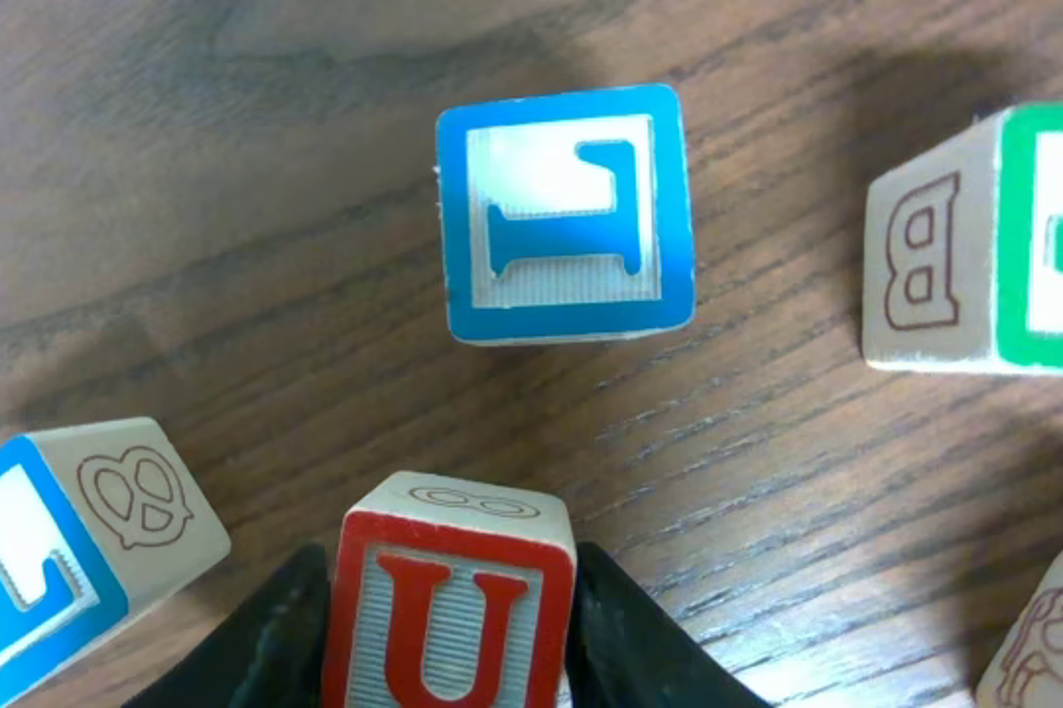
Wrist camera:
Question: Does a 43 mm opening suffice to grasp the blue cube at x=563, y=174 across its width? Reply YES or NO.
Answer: YES

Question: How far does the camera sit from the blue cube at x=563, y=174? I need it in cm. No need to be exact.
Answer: about 8 cm

